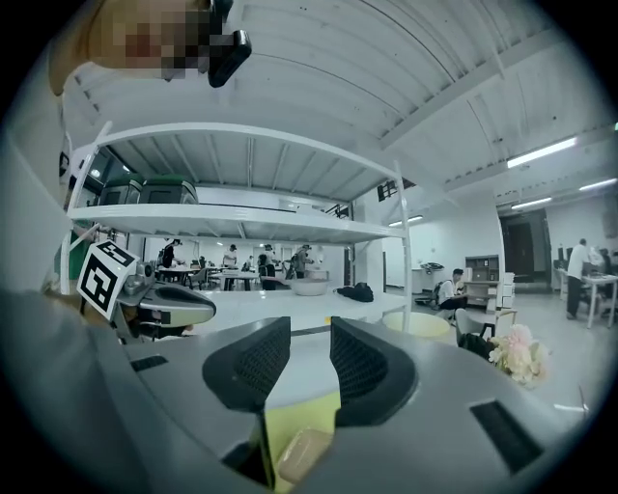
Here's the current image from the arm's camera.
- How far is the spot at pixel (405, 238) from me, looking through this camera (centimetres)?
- roughly 84.5 cm
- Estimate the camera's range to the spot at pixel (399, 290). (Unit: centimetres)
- roughly 432.5 cm
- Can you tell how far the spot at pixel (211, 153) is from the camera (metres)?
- roughly 0.662 m
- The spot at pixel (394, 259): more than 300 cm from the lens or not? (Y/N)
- Y
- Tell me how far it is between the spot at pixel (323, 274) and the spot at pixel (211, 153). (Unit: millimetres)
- roughly 3616 mm
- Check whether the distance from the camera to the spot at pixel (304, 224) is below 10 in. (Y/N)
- N
